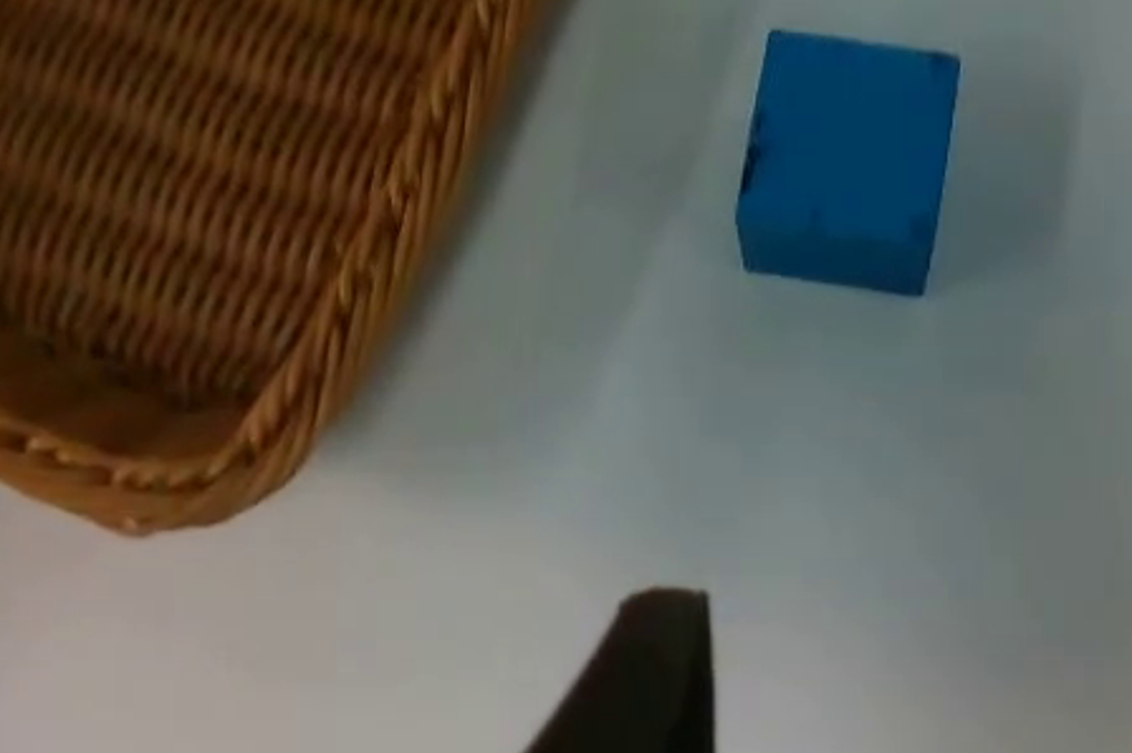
Determine whether the blue cube is narrower than 2 centimeters.
No.

